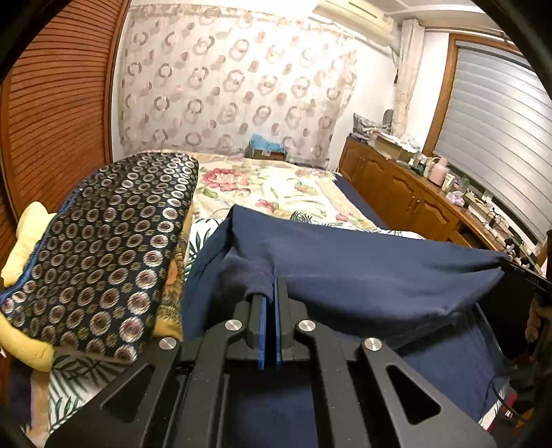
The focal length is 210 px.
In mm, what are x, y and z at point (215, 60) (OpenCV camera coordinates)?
(-469, -1478, 1334)

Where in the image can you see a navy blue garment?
(345, 272)

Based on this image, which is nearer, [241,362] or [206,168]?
[241,362]

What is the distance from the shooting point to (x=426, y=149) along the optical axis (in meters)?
1.471

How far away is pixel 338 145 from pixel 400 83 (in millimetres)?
1026

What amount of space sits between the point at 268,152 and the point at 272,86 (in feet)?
2.117

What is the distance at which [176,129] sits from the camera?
163.5 cm

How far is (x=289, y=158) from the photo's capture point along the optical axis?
203.9 centimetres

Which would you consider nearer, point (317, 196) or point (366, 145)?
point (317, 196)

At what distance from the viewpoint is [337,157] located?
85.33 inches

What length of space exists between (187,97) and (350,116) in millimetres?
1621

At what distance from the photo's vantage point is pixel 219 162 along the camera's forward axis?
3.846ft

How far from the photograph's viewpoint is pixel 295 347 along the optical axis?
0.069 m

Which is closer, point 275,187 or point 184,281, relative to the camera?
point 184,281

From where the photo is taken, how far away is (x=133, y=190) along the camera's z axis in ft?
0.657

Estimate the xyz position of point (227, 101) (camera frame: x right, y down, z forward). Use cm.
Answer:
(-37.8, -116.3, 159.8)

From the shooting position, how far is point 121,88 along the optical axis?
4.095 ft

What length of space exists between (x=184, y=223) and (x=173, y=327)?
0.380 feet
